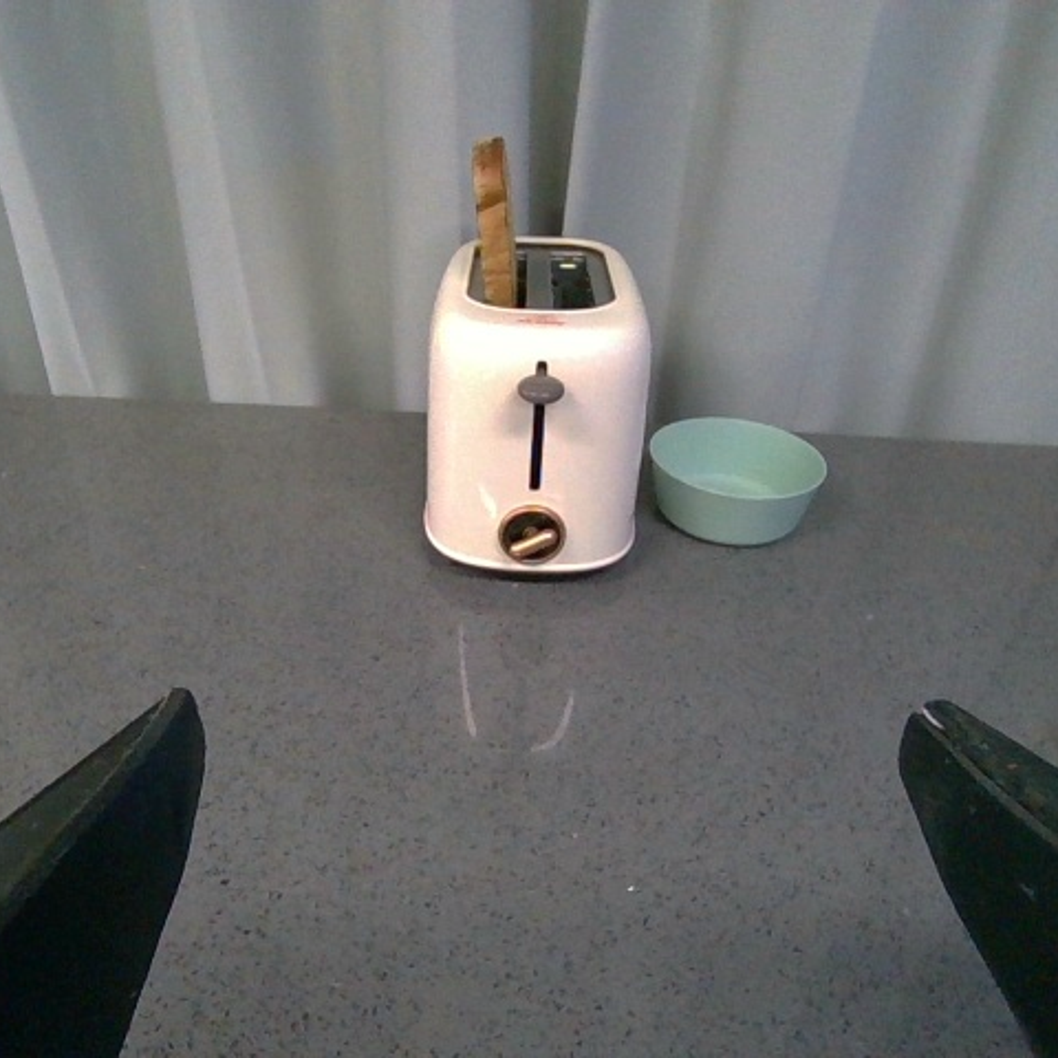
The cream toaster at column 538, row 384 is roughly 5 inches across.
